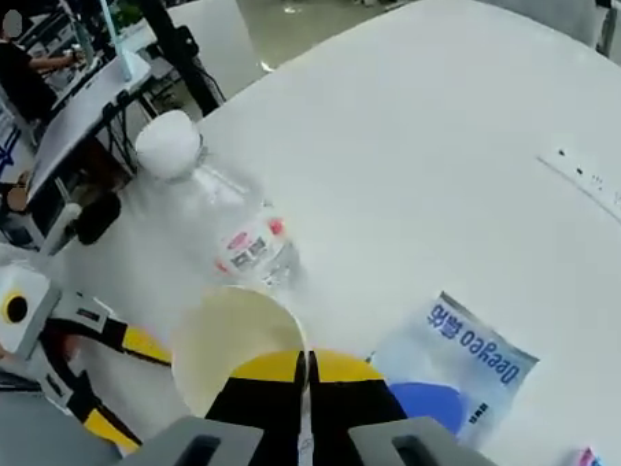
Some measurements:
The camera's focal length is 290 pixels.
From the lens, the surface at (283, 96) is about 40.9 cm away.
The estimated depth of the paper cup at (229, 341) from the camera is 13.7 cm.
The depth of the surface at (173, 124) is 11.6 cm.
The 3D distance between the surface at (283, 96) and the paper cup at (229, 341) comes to 38.1 cm.
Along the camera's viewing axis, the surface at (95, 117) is 25.7 cm out.
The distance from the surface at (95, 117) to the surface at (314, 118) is 28.7 cm.
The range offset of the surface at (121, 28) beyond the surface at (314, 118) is 123.9 cm.
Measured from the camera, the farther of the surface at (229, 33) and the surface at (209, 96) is the surface at (229, 33).
